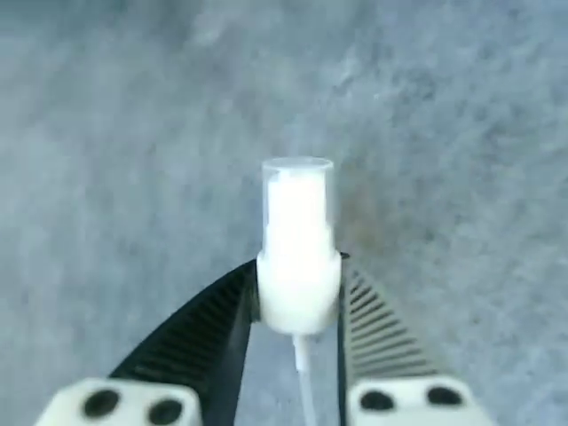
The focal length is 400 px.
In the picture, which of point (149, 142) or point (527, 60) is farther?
point (149, 142)

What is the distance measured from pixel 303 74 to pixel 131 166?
0.062m

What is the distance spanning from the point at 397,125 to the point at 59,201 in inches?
4.49

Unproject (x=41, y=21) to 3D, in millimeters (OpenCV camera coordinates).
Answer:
(-68, -54, 113)

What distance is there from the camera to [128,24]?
0.110 meters

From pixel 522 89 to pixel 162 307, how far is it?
0.138 m

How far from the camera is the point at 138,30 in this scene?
0.111 meters

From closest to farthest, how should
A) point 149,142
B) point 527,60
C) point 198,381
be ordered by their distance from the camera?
point 198,381 → point 527,60 → point 149,142

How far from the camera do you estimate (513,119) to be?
4.32 inches

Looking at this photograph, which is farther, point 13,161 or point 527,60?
point 13,161

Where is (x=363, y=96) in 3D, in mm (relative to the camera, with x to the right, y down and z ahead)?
(22, -32, 112)

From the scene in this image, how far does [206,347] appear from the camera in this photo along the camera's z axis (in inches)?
3.67

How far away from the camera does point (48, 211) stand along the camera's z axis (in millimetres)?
141

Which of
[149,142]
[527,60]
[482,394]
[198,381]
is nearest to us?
[198,381]

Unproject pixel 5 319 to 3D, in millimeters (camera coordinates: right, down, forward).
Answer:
(-116, 45, 167)

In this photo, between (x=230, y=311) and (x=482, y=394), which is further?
(x=482, y=394)

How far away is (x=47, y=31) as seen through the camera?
4.48 inches

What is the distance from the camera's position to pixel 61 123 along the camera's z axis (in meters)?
0.126

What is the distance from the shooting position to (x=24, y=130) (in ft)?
0.421

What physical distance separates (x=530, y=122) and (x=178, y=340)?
10.8 centimetres

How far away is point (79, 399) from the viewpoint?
7.4 centimetres

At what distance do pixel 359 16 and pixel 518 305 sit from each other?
4.15 inches

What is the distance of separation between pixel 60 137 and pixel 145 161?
0.028 m
